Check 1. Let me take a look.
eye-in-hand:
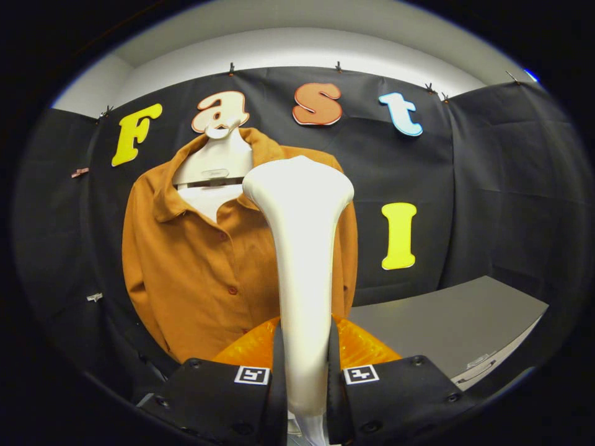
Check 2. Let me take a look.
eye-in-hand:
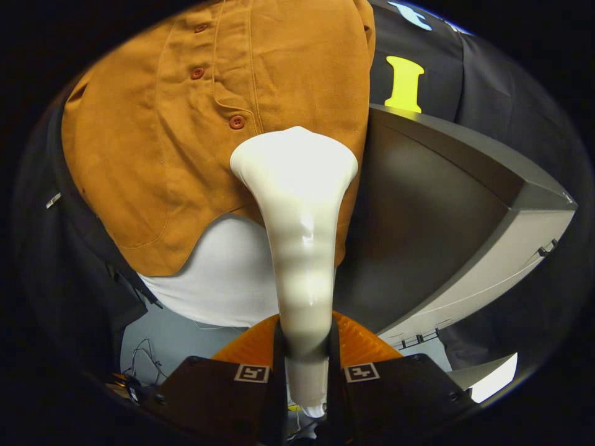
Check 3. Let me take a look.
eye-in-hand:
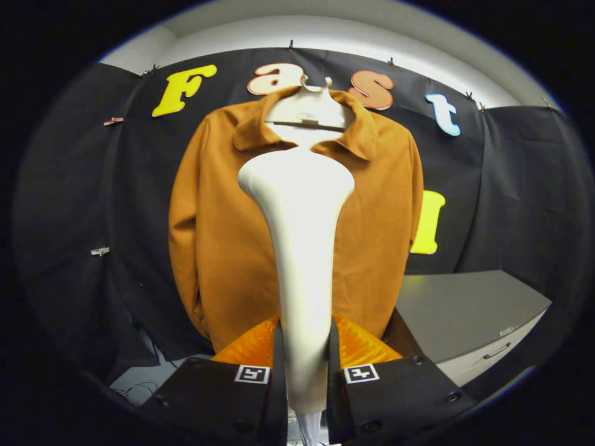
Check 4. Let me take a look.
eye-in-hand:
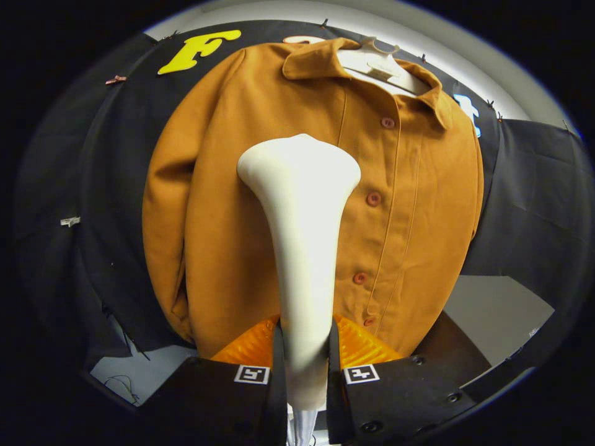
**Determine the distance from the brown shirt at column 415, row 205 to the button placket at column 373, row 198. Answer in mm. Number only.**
51

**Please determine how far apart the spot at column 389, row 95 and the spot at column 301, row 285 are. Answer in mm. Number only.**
216

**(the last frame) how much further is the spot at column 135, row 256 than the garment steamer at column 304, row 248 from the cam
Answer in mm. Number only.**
520

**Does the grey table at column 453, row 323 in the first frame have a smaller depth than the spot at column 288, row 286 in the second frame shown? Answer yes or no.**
no

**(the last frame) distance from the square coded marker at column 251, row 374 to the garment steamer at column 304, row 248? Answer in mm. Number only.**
76

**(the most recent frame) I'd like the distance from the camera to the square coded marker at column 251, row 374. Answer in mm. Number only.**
58

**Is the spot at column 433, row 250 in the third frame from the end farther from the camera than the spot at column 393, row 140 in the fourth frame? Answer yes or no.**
no

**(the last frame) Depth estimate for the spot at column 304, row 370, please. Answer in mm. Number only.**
97

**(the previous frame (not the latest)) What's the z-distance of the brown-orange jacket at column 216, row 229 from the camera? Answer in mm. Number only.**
295

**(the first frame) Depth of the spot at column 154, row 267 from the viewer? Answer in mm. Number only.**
299

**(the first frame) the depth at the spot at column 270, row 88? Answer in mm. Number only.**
748

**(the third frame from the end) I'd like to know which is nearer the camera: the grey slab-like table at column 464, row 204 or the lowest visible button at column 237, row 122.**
grey slab-like table

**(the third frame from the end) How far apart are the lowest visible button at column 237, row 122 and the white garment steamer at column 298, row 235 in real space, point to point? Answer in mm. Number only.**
147

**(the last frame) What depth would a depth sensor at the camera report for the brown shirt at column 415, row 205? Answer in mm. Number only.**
185

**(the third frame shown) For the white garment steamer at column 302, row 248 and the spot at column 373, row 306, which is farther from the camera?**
spot at column 373, row 306

